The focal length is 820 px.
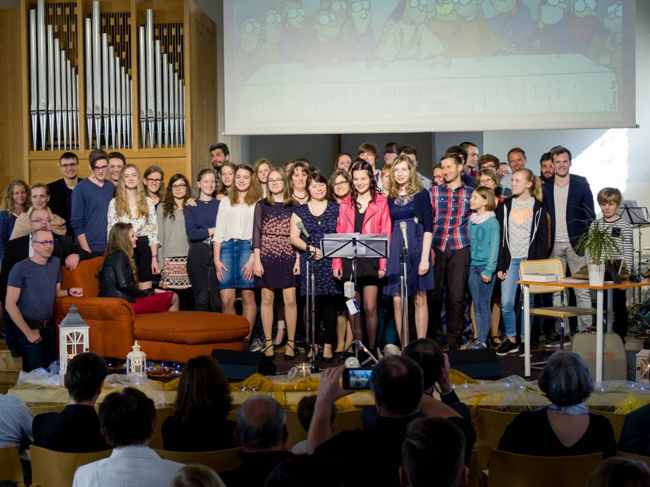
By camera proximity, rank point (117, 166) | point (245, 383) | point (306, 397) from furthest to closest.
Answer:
point (117, 166), point (245, 383), point (306, 397)

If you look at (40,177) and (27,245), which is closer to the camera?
(27,245)

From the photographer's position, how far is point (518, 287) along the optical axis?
6.83 metres

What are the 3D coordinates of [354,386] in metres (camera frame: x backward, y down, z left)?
(-2.91, 0.51, -0.11)

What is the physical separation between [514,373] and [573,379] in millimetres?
3113

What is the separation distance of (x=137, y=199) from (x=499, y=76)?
12.3 ft

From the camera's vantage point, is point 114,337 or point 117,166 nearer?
point 114,337

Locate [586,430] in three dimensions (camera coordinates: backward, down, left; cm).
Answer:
(-281, 64, -89)

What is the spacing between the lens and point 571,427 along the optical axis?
281 cm

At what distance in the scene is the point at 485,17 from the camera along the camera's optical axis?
7.98m

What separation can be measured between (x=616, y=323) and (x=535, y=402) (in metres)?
3.21

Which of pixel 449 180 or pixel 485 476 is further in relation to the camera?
pixel 449 180

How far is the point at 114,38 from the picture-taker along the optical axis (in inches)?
343

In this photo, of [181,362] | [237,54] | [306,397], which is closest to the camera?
[306,397]

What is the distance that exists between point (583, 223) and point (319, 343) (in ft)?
8.02

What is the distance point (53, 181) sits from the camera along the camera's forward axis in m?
7.94

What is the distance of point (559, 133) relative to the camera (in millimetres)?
11605

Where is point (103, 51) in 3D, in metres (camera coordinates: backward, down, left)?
(-8.61, -2.05, 2.35)

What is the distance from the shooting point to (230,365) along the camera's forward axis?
4.65 meters

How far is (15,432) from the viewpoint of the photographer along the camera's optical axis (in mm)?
3207

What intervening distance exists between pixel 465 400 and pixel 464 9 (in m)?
5.12

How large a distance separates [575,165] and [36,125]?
721 centimetres

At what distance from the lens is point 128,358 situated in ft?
16.3
